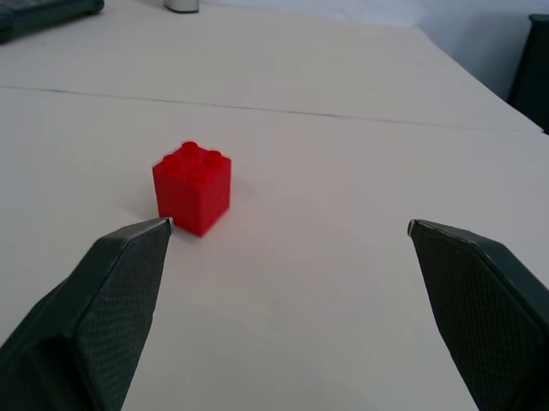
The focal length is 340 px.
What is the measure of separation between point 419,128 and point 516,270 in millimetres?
296

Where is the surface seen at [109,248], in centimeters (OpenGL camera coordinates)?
(-3.3, -0.9, -7.0)

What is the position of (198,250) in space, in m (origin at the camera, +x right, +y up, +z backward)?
(-0.038, -0.025, -0.183)

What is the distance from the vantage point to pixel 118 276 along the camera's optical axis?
0.219ft

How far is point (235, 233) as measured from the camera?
19.5 centimetres

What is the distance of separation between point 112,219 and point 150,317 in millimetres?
131

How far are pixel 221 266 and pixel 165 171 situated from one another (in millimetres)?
58

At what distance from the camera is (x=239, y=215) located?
0.208 meters

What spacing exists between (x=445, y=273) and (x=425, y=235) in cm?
1.3

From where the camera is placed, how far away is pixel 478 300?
2.69 inches

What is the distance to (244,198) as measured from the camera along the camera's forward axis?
220 mm

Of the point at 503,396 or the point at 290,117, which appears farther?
the point at 290,117

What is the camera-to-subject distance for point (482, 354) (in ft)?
0.219

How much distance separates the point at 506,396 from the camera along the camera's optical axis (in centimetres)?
6.1

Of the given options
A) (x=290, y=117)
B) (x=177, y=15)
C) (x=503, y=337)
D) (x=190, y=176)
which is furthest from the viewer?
(x=177, y=15)

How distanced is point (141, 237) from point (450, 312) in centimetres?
7.4

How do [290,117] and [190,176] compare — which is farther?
[290,117]

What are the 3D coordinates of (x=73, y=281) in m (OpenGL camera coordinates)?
(-0.036, -0.014, -0.062)

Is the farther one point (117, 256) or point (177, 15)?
point (177, 15)

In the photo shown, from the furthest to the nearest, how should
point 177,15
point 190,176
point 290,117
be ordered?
1. point 177,15
2. point 290,117
3. point 190,176

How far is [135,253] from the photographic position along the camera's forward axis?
0.074m

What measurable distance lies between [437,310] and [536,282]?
0.026m

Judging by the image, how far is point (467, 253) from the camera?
0.238 feet
